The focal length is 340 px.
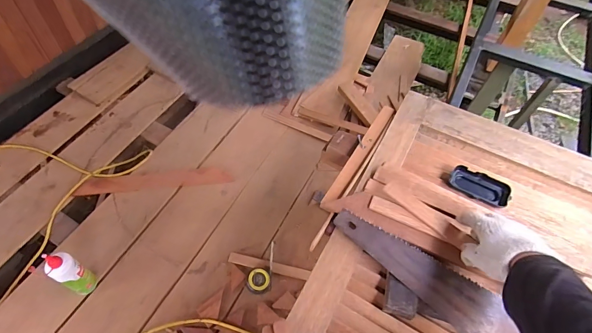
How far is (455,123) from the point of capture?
0.80 m

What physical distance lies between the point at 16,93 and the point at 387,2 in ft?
6.26

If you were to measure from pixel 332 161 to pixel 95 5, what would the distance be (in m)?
1.40

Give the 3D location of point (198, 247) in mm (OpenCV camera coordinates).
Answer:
(-316, 260, 1079)

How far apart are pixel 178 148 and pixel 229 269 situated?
52.9 cm

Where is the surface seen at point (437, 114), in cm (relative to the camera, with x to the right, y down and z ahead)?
(32.9, -12.1, 81.4)

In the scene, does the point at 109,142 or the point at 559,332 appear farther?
the point at 109,142

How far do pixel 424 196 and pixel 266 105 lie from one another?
3.184 feet

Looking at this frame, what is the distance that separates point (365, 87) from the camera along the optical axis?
5.171 feet

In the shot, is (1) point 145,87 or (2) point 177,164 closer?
(2) point 177,164

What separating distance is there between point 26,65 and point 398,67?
161.5cm

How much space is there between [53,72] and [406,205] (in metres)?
1.54

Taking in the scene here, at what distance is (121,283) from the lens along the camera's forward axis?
996mm

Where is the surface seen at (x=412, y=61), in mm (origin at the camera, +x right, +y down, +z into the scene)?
(563, -510, 1689)

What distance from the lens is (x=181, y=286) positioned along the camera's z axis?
3.306ft

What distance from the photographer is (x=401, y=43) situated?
1782 millimetres

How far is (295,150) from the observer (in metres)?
1.34

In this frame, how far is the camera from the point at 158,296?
3.239 feet

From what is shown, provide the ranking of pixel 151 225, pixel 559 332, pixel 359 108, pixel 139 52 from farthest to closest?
pixel 139 52 → pixel 359 108 → pixel 151 225 → pixel 559 332

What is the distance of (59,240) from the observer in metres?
1.09

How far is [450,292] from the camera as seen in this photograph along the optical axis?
0.56 metres

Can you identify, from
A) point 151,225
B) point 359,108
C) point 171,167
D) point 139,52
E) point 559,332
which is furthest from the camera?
point 139,52

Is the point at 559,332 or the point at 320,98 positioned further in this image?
the point at 320,98
